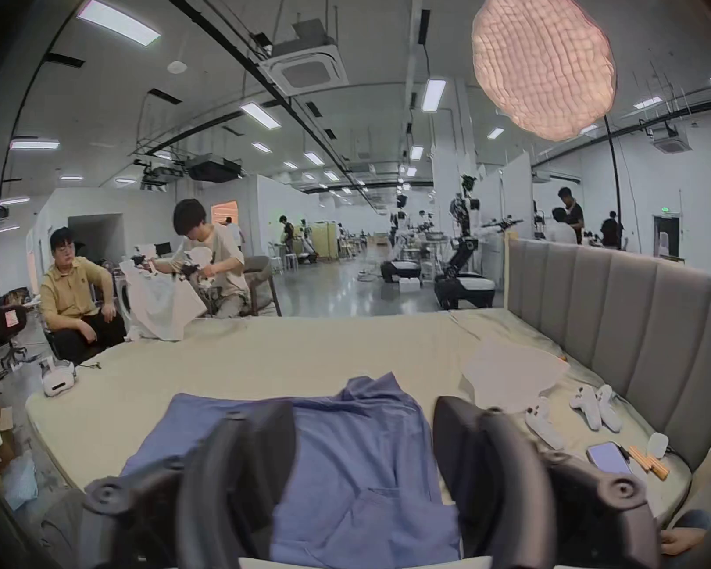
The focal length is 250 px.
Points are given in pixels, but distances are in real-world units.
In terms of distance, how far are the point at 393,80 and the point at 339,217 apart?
4.385m

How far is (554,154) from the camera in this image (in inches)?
224.18

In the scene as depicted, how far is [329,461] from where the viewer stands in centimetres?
38.6

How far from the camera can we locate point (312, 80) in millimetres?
2854

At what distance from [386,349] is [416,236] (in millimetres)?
3756

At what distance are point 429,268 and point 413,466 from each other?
175.39 inches

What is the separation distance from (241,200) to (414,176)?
539.1cm

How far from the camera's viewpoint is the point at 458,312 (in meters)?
1.145

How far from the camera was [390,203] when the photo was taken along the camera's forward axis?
298.46 inches

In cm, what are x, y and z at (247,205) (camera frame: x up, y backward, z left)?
(235.9, -679.8, 322.7)

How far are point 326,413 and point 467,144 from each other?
6.683 metres

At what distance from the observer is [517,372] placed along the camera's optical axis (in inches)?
19.92

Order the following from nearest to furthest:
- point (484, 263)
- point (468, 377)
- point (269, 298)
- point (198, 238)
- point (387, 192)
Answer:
point (468, 377) → point (198, 238) → point (269, 298) → point (484, 263) → point (387, 192)

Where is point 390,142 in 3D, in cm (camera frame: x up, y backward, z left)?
(460.2, -722.1, -107.6)

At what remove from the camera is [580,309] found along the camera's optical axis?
55.6cm

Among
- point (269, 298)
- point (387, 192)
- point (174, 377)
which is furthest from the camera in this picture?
point (387, 192)

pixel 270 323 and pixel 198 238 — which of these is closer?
pixel 270 323

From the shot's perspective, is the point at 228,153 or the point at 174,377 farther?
the point at 228,153

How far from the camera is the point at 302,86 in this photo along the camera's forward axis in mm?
2975

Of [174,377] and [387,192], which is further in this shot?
[387,192]

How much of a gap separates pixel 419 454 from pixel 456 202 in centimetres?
278.3

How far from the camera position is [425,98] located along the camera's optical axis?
3.672 meters

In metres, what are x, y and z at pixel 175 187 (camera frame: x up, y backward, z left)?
(3.133, -6.333, 5.831)
